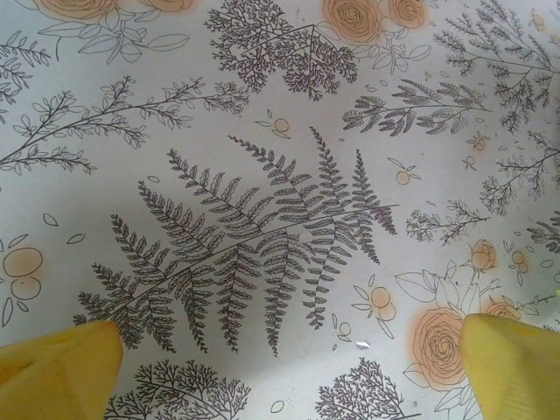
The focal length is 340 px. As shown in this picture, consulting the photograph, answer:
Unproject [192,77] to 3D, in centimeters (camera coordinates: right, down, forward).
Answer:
(-4.4, -6.5, 16.5)

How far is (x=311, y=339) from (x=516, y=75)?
0.229 metres

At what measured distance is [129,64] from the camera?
158 mm

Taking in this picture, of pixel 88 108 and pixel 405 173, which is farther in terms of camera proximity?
pixel 405 173

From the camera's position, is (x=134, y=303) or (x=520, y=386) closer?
(x=520, y=386)

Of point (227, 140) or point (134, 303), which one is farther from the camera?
point (227, 140)

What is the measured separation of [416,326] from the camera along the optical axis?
0.565 ft

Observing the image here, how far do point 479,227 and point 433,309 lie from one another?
59mm

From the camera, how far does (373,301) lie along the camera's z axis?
16.8cm

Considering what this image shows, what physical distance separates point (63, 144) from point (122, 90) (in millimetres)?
35

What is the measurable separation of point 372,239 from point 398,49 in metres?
0.121

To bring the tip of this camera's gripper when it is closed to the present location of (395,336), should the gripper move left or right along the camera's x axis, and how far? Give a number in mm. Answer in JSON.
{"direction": "right", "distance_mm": 54}

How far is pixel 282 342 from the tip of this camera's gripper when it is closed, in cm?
6.3

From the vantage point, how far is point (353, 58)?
197mm

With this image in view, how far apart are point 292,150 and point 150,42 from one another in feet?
0.281

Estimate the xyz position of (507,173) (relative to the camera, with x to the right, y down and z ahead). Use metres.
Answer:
(0.142, -0.023, 0.213)

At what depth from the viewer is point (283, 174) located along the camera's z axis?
6.64 inches

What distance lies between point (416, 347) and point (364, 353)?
2.9 cm

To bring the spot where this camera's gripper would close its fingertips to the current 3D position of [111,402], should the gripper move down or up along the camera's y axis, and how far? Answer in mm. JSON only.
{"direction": "down", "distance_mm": 39}

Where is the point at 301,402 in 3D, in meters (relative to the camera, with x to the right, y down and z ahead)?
(0.008, 0.084, 0.148)

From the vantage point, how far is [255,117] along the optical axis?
171 millimetres

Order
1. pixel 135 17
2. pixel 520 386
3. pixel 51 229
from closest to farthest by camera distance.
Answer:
1. pixel 520 386
2. pixel 51 229
3. pixel 135 17

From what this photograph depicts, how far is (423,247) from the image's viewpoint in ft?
0.601

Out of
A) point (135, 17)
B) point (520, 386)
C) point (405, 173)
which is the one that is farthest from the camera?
point (405, 173)

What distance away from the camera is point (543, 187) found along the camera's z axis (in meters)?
0.220

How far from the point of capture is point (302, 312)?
15.7cm

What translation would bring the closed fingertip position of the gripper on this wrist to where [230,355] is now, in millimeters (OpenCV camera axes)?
(-24, 27, 50)
